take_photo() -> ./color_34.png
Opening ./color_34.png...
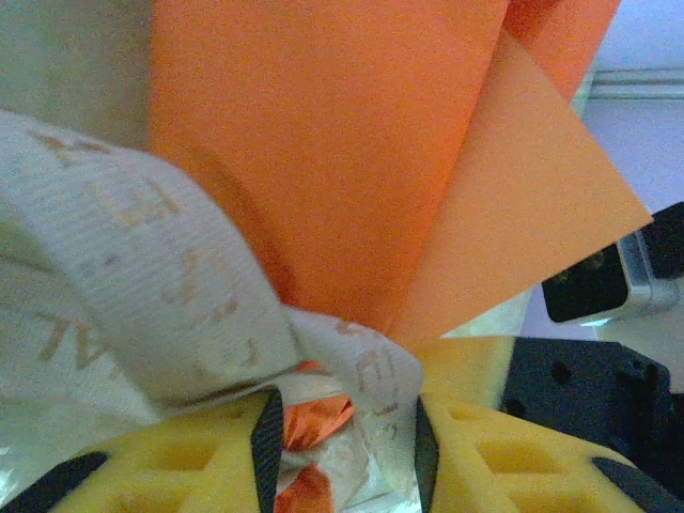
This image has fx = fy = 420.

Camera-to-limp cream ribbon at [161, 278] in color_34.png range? About 6.1 cm
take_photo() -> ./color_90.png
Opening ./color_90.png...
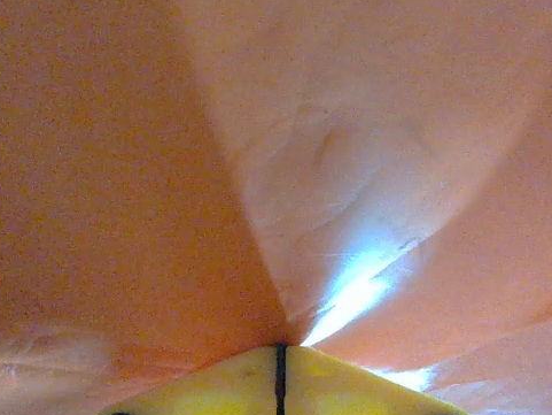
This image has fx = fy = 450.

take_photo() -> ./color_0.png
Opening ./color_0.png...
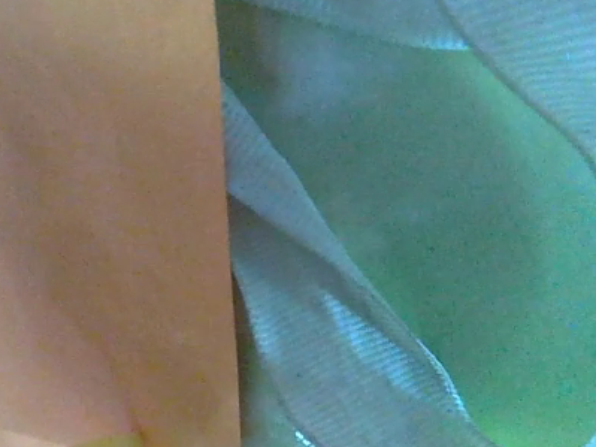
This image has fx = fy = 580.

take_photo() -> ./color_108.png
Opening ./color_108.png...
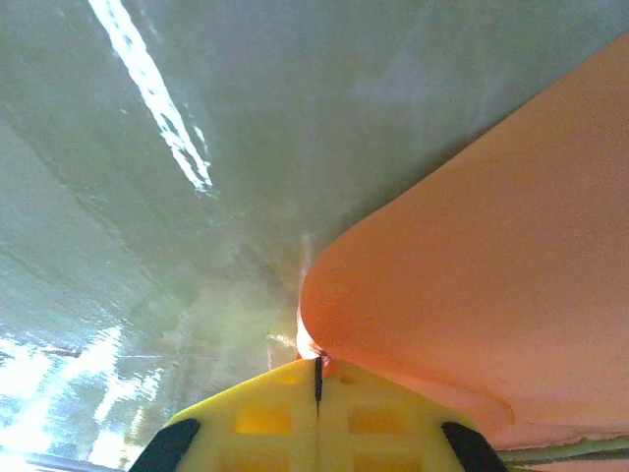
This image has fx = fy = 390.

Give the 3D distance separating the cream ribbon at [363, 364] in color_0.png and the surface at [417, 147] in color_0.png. About 3.0 cm
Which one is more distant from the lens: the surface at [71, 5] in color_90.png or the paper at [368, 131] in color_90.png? The paper at [368, 131] in color_90.png
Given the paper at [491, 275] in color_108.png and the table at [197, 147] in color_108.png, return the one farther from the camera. The paper
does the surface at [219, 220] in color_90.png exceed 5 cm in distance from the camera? Yep
